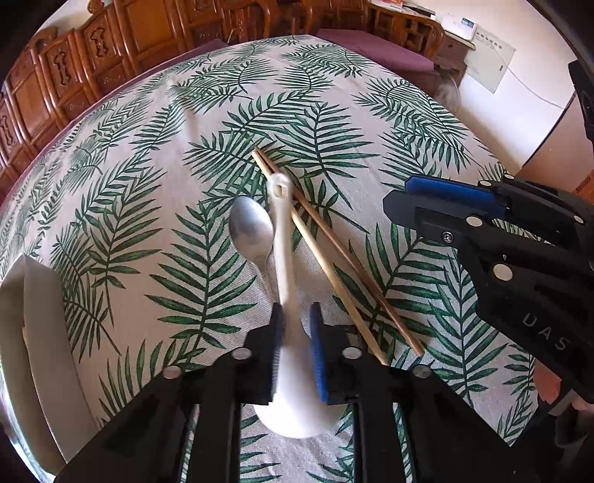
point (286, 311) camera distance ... 12.8 cm
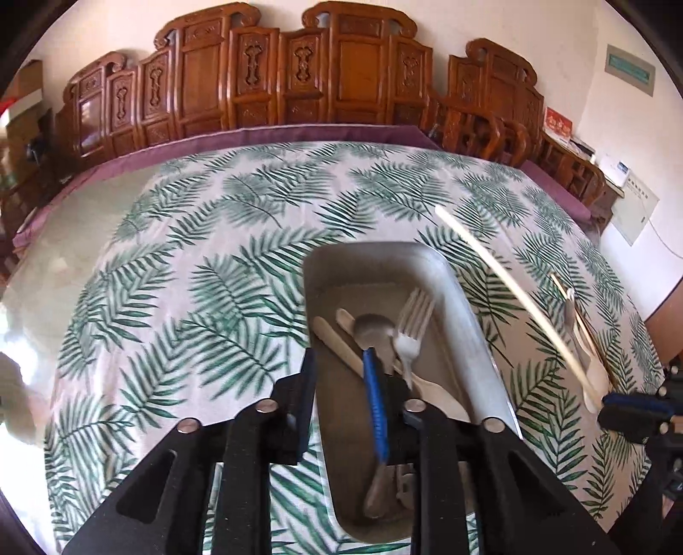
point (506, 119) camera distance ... 64.3 cm
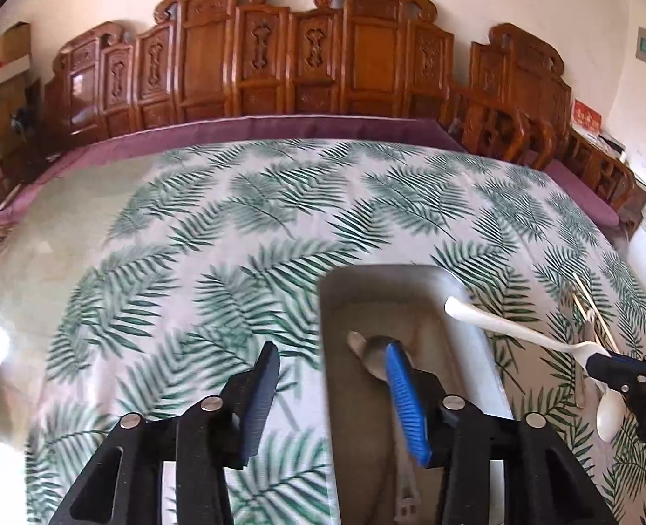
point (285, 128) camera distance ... 90.9 cm
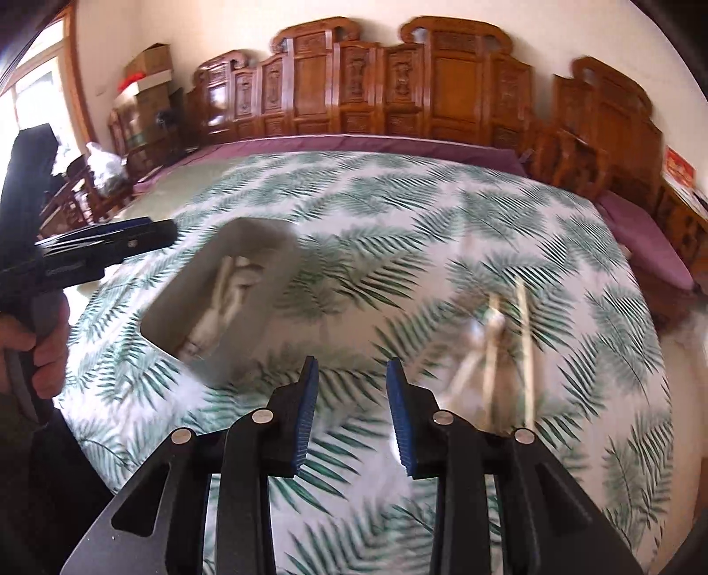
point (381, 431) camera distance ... 20.5 cm
